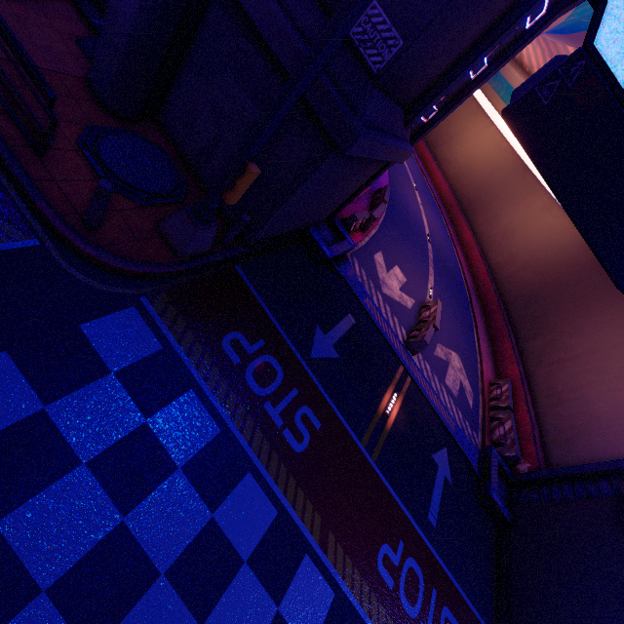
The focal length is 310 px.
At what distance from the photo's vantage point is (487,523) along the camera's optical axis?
411 inches

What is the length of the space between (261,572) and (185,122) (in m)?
9.53

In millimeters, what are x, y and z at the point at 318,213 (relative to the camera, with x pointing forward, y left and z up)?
(9734, -198, 3088)

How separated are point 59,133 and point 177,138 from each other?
262 centimetres

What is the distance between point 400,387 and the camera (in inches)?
417

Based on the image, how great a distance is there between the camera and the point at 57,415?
4.21 meters

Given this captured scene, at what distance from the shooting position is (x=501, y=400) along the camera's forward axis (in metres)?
15.2

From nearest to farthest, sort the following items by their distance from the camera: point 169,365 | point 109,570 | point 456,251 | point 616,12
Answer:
point 616,12
point 109,570
point 169,365
point 456,251

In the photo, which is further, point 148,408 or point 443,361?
point 443,361

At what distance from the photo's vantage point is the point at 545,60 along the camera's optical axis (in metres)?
24.4

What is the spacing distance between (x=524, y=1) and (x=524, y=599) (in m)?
14.5

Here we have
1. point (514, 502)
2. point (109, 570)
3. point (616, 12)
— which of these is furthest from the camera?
point (514, 502)

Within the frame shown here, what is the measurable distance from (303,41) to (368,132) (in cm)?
195

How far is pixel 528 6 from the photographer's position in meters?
6.29

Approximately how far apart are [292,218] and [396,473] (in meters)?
7.48

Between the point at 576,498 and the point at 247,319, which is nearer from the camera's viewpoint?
the point at 247,319

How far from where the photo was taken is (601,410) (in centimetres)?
1340

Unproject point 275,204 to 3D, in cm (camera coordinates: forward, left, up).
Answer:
(725, 85, 250)

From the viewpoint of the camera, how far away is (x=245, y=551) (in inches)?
198

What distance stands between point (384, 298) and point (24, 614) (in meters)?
12.1

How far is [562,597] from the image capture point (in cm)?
820

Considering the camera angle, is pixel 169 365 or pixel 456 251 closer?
pixel 169 365

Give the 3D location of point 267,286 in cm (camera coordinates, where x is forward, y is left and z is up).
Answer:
(835, 119, 69)
